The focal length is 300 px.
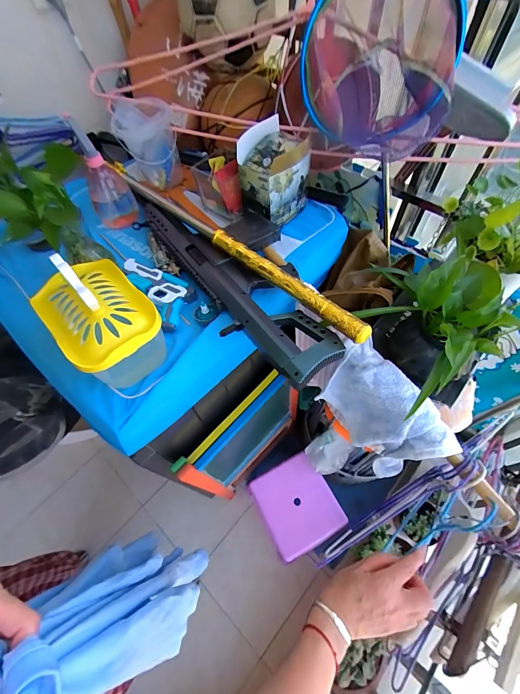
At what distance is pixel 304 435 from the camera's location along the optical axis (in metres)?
1.138

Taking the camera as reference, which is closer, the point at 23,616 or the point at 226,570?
the point at 23,616

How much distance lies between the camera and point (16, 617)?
242 mm

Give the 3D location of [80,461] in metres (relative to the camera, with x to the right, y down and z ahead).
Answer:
(-0.745, 0.473, 1.248)

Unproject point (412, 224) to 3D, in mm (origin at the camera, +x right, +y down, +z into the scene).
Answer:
(414, -333, 818)

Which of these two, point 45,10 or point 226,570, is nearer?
point 45,10

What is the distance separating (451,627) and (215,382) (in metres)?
0.481

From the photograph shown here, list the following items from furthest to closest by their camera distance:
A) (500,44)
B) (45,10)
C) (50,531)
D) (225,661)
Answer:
1. (50,531)
2. (225,661)
3. (45,10)
4. (500,44)

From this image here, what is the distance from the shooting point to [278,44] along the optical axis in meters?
0.640

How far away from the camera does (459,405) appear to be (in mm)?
633

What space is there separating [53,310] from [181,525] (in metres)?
1.002

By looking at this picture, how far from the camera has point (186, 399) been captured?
0.493m

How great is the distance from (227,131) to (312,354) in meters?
0.600

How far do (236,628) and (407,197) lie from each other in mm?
1378

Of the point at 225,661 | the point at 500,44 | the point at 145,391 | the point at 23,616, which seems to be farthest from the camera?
the point at 225,661

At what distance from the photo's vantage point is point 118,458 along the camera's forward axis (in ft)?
4.171

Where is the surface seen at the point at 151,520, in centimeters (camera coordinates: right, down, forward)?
(-40.2, 64.3, 111.9)

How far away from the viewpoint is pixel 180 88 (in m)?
0.710

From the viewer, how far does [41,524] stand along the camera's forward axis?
1.121 metres

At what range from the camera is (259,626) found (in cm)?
95.7

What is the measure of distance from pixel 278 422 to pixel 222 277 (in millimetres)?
597

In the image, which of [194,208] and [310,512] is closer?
[194,208]

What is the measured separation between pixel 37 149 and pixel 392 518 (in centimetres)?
128.1
